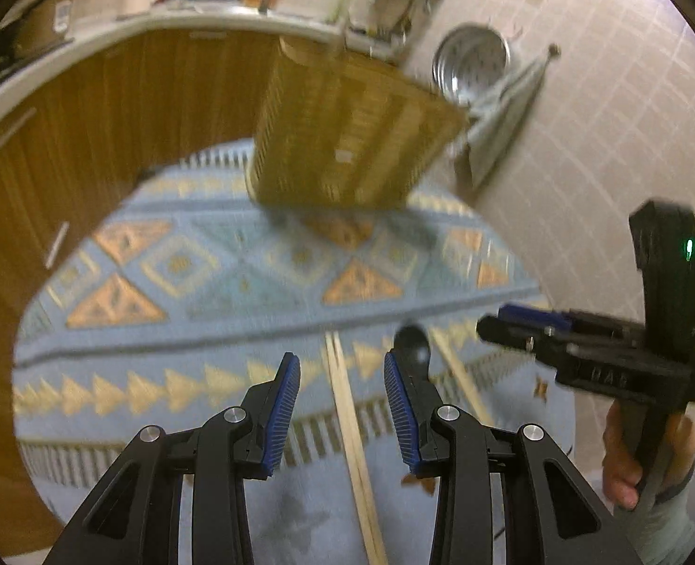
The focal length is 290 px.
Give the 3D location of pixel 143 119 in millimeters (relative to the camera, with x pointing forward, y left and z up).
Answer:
(847, 854, 694)

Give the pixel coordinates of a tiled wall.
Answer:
(601, 132)

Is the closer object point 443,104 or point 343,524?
point 343,524

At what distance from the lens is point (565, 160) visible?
422 millimetres

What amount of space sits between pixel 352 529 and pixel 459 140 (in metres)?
0.736

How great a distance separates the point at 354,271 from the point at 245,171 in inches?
6.20

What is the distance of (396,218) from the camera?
0.329 m

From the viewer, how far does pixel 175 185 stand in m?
0.229

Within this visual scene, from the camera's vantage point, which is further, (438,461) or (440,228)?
(440,228)

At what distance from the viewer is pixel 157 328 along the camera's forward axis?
0.160 m

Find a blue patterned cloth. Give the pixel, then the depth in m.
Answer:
(248, 278), 0.210 m

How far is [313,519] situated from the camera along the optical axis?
132 mm

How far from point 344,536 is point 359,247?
242 millimetres

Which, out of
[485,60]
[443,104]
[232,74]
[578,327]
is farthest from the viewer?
[232,74]

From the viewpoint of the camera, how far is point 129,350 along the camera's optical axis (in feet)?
0.470

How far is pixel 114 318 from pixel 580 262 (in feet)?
2.183

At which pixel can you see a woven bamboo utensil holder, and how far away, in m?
(348, 132), 0.218 m

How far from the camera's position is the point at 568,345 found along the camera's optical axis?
0.375ft

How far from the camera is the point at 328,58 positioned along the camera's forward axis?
155 millimetres

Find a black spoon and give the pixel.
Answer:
[414, 346]

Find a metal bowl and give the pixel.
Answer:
(473, 61)

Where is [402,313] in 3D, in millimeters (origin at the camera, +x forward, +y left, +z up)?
(251, -48, -27)
